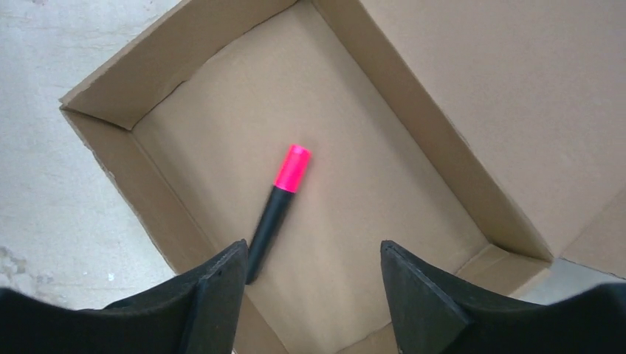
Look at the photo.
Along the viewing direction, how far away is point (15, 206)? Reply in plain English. It's about 0.257 m away.
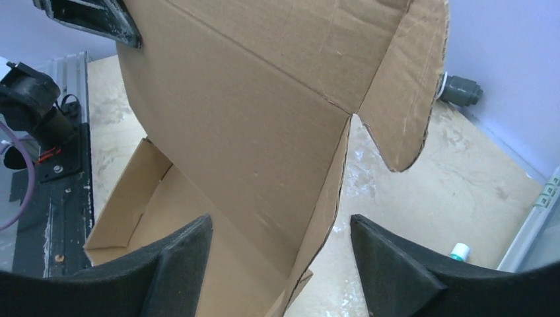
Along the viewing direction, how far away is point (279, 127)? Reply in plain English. It's about 0.174 m away.
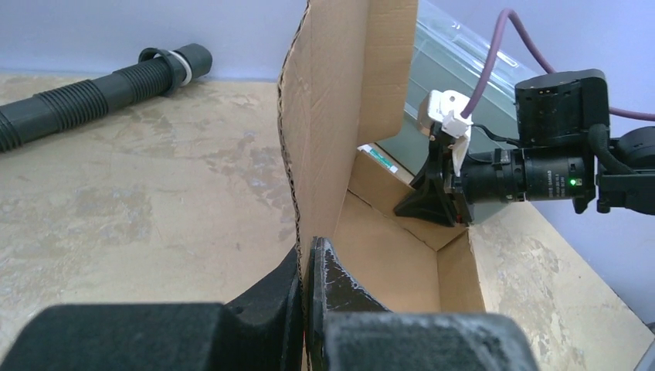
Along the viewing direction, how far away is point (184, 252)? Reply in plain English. It's about 0.367 m away.
